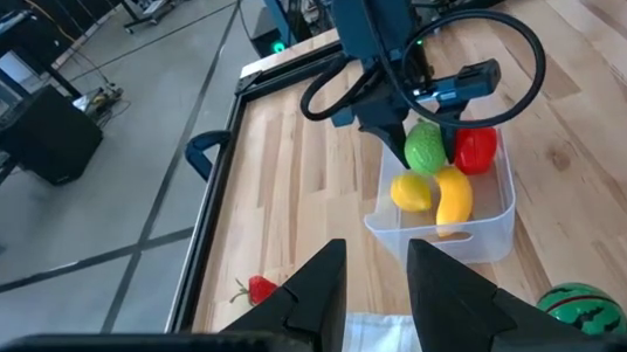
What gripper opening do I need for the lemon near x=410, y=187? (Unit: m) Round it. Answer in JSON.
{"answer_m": 0.04}
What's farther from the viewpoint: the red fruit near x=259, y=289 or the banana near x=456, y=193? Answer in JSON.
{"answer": "red fruit"}
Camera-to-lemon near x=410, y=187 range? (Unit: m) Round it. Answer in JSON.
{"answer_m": 0.43}
